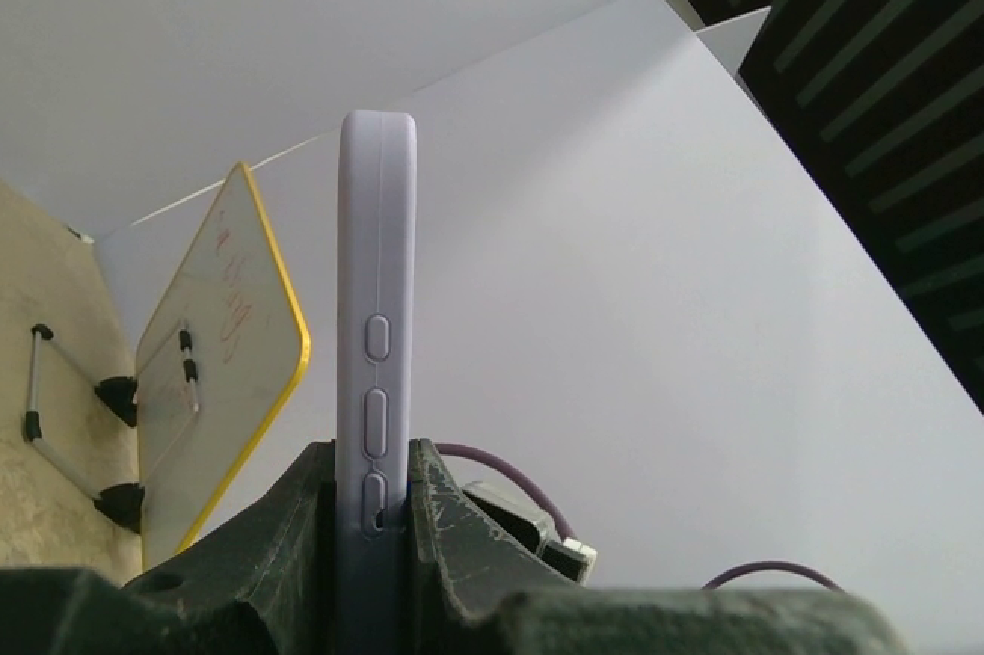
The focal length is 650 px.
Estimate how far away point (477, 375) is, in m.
0.83
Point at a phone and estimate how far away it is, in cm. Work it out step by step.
Pixel: (378, 133)
Opposite edges: (337, 404), (408, 405)
Apparent size = sqrt((408 - 337)**2 + (405 - 404)**2) = 71 px
Real size ~ 1.1 cm
Distance = focal length * real size / apparent size = 650 * 1.1 / 71 = 10.1 cm
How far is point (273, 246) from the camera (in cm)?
54.5
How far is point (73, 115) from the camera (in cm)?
69.2
